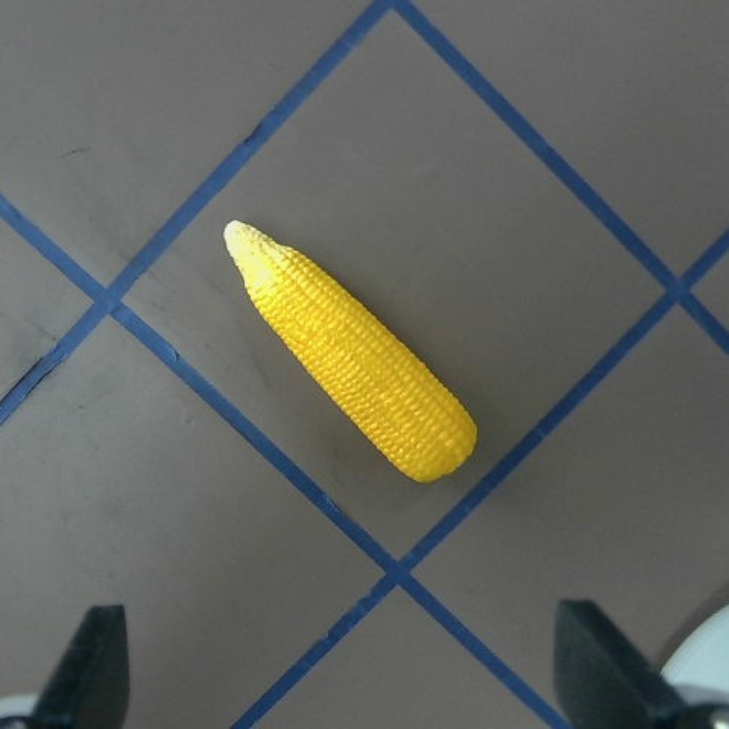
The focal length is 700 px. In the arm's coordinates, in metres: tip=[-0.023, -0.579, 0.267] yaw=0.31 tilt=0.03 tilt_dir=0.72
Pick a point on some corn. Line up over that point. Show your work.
Corn: pixel (369, 372)
Going straight down, the gripper lands at: (290, 421)
Error right in the picture: about 0.040 m
Error up in the picture: about 0.034 m
Picture right, in the arm's axes = (cos(yaw), sin(yaw)) = (cos(0.31), sin(0.31)) = (0.952, 0.305)
Picture up, in the arm's axes = (-sin(yaw), cos(yaw)) = (-0.305, 0.952)
Move = error right * picture right + error up * picture up = 0.040 * (0.952, 0.305) + 0.034 * (-0.305, 0.952) = (0.028, 0.045) m
New position = tip + move = (-0.023, -0.579) + (0.028, 0.045) = (0.005, -0.534) m
Length of the move = sqrt(0.028^2 + 0.045^2) = 0.053 m
Already lined up (within 0.02 m)? 0.053 >= 0.02, so no
